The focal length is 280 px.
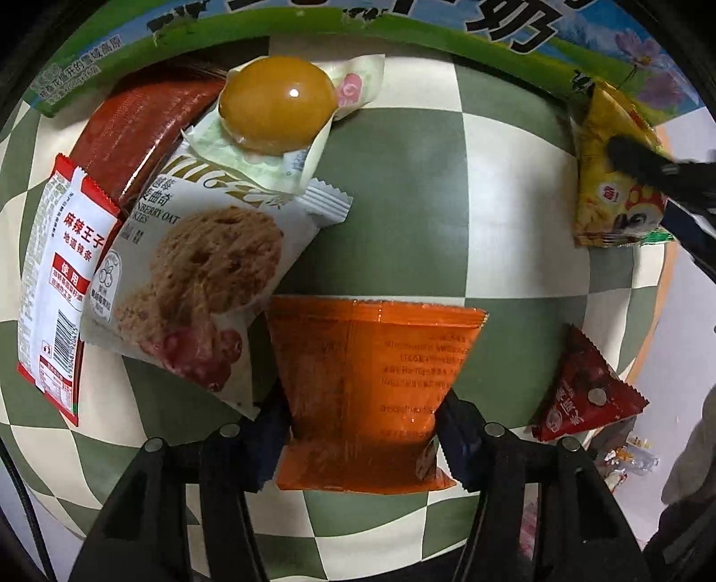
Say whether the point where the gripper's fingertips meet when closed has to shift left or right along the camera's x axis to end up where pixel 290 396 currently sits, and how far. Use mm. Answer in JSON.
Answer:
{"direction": "left", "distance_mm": 24}

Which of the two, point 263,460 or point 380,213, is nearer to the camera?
point 263,460

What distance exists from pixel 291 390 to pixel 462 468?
6.2 centimetres

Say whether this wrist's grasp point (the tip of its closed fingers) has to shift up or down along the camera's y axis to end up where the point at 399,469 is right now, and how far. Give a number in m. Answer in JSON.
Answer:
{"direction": "down", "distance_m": 0.029}

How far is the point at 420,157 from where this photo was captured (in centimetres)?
10.8

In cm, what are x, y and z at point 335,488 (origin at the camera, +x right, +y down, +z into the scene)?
(-1.0, 7.4, 9.1)

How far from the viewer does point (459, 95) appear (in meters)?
0.100

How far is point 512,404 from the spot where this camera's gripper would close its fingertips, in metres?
0.090

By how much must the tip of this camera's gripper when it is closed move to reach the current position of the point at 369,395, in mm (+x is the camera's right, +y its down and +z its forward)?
(3, -5, -44)

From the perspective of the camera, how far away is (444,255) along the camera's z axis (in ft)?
0.385

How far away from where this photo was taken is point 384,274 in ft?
0.380

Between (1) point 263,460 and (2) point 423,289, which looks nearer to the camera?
(1) point 263,460

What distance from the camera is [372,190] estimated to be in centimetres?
10.9

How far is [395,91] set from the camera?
0.323 feet

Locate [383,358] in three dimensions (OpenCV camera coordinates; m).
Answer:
(0.007, 0.017, 0.083)

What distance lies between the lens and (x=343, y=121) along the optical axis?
4.03 inches

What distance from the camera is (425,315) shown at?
0.080m

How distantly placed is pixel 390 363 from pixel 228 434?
0.057 meters

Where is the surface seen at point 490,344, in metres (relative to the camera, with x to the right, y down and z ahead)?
(0.065, 0.021, 0.127)

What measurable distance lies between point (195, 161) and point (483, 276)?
135mm

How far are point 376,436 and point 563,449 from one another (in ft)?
0.218

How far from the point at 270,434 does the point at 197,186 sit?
9.0 cm

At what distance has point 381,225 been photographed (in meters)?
0.112

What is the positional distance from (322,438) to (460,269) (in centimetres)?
9.2

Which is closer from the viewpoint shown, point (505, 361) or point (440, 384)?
point (440, 384)
